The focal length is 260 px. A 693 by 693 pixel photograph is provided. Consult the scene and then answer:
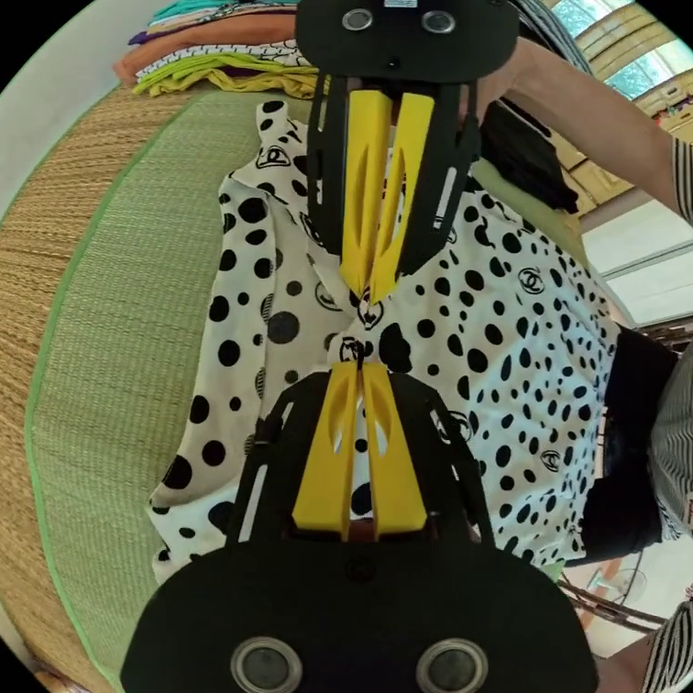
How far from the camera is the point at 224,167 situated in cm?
20.3

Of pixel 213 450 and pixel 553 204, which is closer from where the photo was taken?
pixel 213 450

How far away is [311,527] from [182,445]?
13.8 centimetres

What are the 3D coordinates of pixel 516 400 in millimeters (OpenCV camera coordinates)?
(179, 53, 232)

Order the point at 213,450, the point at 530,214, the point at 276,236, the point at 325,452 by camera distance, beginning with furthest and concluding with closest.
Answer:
the point at 530,214
the point at 276,236
the point at 213,450
the point at 325,452

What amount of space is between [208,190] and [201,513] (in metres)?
0.263

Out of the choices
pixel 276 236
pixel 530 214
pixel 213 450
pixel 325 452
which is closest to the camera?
pixel 325 452

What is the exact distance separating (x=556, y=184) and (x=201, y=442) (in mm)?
641

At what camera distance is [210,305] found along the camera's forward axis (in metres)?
0.171

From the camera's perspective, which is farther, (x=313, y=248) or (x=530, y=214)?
(x=530, y=214)

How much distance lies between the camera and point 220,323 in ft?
0.564

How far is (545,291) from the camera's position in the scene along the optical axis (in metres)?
0.269

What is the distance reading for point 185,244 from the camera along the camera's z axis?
0.600 feet

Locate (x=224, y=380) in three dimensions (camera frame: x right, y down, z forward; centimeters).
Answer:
(-8.5, 2.2, 16.8)

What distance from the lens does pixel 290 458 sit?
0.075 meters

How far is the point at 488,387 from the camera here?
0.722ft

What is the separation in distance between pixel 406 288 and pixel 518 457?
8.48 inches

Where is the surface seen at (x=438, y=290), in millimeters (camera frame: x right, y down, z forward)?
(84, -53, 227)

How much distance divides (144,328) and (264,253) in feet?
0.358

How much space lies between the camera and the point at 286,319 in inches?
7.56

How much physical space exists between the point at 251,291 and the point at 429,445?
164mm

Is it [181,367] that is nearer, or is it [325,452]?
[325,452]

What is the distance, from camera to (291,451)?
77 millimetres
